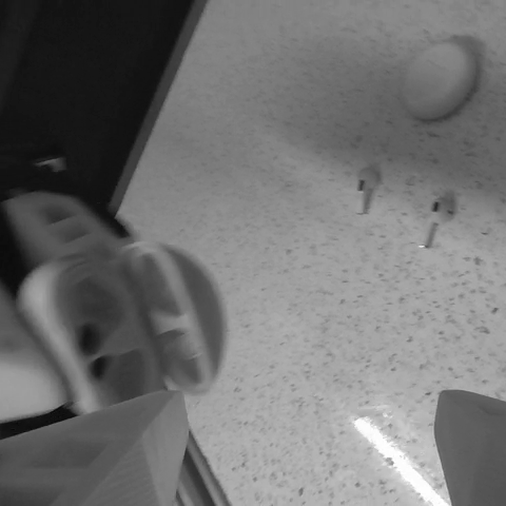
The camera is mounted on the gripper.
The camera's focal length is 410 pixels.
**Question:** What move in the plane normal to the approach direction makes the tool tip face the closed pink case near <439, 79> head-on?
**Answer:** Right 81 mm, then up 59 mm.

